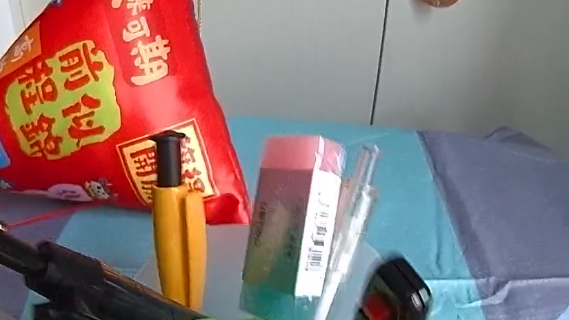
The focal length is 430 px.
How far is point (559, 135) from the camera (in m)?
0.531
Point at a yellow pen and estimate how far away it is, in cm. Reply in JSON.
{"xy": [178, 241], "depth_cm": 10.6}
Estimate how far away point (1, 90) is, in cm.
19.1
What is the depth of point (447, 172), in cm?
30.4
